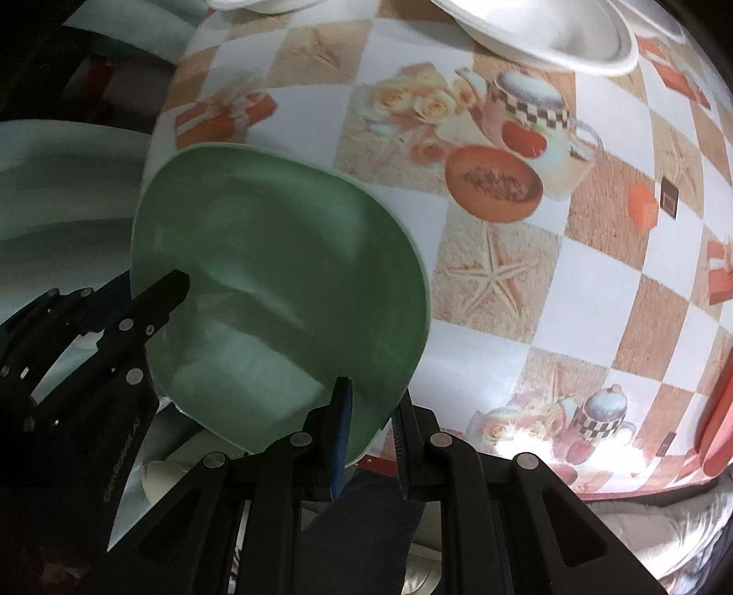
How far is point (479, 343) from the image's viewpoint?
13.8 centimetres

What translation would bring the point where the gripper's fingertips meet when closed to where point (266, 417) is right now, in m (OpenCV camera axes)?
(-0.058, 0.026, 0.018)

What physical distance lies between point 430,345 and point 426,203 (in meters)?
0.072

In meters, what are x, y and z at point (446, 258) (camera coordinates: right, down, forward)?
(0.039, -0.025, 0.132)

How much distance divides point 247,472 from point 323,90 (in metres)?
0.177

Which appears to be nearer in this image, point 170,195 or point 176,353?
point 170,195

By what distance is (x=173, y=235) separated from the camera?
11.9 cm

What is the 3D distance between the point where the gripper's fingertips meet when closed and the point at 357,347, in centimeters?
1.9

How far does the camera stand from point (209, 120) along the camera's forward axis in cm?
13.7

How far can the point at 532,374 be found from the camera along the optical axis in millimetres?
135

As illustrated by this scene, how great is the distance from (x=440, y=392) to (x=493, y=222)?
95 mm

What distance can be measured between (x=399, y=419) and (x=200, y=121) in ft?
0.712

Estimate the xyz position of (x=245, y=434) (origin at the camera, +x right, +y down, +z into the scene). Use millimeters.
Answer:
(-70, 73, 141)

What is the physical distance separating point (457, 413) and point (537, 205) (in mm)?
122

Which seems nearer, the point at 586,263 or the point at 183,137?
the point at 586,263

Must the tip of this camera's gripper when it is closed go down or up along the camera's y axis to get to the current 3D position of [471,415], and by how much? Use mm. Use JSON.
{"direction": "down", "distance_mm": 26}

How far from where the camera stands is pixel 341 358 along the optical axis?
0.445 feet

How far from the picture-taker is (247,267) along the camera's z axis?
0.441 feet

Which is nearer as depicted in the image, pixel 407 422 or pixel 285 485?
pixel 285 485

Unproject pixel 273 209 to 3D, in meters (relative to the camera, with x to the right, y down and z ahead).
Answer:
(-0.043, -0.046, 0.118)

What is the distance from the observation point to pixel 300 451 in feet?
0.230

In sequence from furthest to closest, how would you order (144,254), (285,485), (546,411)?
(546,411)
(144,254)
(285,485)

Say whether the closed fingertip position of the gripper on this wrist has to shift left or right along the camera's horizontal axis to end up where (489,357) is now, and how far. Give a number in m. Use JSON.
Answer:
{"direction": "right", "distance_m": 0.065}

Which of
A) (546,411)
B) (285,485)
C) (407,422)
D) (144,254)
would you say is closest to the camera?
(285,485)

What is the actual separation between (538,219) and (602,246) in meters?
0.043

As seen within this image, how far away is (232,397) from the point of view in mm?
146

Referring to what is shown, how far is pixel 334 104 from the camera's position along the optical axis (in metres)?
0.122
